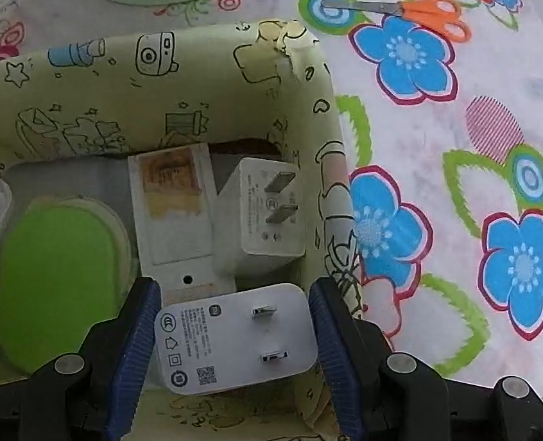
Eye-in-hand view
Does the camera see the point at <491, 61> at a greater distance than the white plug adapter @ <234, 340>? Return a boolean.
True

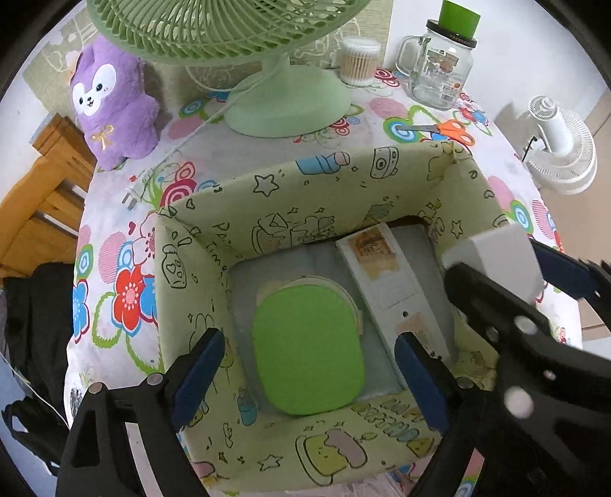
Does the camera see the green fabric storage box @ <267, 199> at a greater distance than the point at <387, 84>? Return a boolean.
False

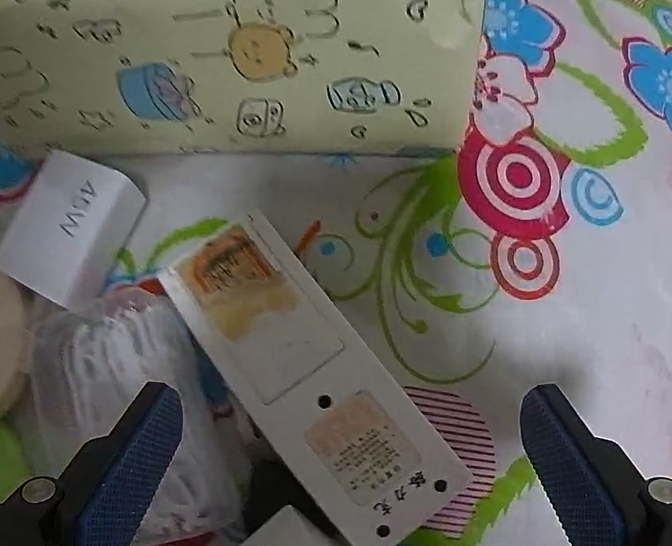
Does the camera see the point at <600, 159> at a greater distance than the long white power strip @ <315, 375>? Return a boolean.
True

